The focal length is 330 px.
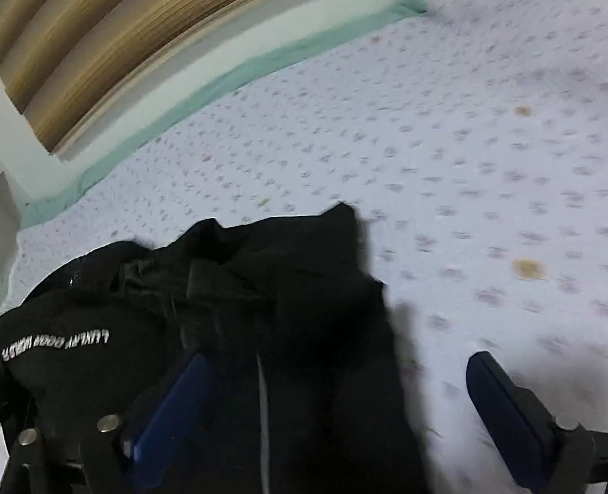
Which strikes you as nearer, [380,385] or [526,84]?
[380,385]

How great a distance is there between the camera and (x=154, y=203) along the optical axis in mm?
594

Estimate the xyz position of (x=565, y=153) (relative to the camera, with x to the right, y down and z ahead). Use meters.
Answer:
(0.239, -0.092, 0.230)

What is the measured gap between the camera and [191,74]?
0.77 metres

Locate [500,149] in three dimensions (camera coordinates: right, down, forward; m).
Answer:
(0.190, -0.098, 0.275)

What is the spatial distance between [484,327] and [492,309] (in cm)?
1.5

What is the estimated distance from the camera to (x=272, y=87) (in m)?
0.64

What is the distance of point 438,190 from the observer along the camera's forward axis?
0.945 ft

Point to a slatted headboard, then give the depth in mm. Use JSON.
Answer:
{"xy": [178, 9], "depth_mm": 616}

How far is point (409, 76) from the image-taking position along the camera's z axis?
17.16 inches

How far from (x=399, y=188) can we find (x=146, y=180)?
1.933 feet

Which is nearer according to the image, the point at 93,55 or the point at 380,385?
the point at 380,385

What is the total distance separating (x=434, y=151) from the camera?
1.052ft

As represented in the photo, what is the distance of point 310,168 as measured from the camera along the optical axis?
0.42 meters

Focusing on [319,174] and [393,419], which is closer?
[393,419]

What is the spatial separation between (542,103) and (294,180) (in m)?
0.31

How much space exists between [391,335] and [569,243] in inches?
6.06

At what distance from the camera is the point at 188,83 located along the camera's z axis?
0.79m
